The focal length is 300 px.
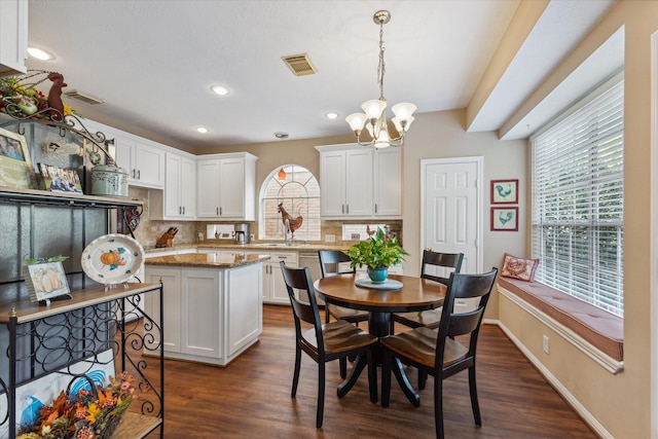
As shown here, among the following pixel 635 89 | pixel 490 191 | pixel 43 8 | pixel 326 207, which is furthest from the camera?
pixel 326 207

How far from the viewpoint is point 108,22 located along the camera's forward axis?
2.15 meters

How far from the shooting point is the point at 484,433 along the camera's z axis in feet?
5.86

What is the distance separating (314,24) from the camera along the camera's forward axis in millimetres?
2170

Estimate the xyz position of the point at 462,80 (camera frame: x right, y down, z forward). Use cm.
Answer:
(136, -141, 306)

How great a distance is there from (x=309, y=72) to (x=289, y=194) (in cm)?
268

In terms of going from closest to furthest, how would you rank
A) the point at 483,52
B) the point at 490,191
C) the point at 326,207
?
the point at 483,52, the point at 490,191, the point at 326,207

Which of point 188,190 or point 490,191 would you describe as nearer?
point 490,191

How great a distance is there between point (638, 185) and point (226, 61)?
297cm

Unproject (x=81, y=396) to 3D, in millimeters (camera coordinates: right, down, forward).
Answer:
(-1148, 821, 1395)

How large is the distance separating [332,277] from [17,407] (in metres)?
1.99

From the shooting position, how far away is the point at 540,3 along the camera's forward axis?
1724 mm

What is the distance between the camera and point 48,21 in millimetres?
2127

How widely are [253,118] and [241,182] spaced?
49.6 inches

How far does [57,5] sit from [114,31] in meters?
0.33

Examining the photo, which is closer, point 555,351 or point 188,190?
point 555,351

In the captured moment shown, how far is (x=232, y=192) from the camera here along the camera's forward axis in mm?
5062

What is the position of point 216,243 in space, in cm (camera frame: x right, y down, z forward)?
(-202, 43, 540)

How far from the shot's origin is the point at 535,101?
2703mm

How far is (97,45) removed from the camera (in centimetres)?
243

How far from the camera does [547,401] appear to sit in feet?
6.92

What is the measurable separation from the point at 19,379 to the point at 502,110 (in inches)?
160

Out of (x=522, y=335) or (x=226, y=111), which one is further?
(x=226, y=111)
